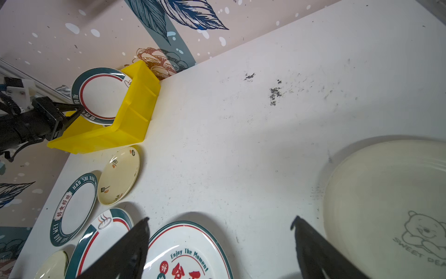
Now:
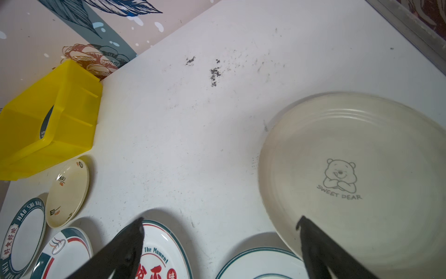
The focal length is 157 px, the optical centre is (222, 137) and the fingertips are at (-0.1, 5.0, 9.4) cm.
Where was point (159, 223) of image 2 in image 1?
[205, 228]
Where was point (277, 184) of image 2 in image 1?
[341, 226]
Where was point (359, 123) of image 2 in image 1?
out of view
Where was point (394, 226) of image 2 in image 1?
out of view
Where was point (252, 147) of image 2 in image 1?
[312, 176]
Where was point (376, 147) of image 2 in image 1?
out of view
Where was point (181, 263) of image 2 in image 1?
[224, 277]
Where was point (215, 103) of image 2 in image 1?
[272, 122]
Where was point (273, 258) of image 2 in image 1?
out of view
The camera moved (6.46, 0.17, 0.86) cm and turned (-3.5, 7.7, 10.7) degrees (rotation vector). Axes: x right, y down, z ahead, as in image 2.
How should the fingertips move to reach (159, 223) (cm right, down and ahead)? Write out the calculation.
Same point in image 1: (205, 228)
Lens distortion: small
Without the rotation = (205, 228) rotated by (3.5, -7.7, -10.7) degrees = (200, 220)
Disparity in x = 200 − 159 = 41 px
Pixels from centre = 200 − 222 = -22 px
Depth = (focal length × move right − pixels from centre × move ahead) / disparity = (157 × 6.46 − (-22) × 0.86) / 41 = (1014.22 − (-18.92)) / 41 = 1033.14 / 41 = 25.2 cm
Right of the camera ≈ -10.0 cm
Down from the camera ≈ 13.0 cm
From the fingertips = (right, down, depth) − fingertips = (-10.0, 13.0, 25.2) − (-0.1, 5.0, 9.4) = (-9.9, 8.0, 15.8) cm
Between the fingers? no
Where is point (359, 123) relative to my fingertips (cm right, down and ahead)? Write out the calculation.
Same point in image 1: out of view, so can't triangulate
Depth ≈ 21.0 cm
Right of the camera ≈ 18.5 cm
Down from the camera ≈ -1.7 cm
From the fingertips = (right, down, depth) − fingertips = (18.5, -1.7, 21.0) − (-0.1, 5.0, 9.4) = (18.6, -6.7, 11.6) cm
Between the fingers? no
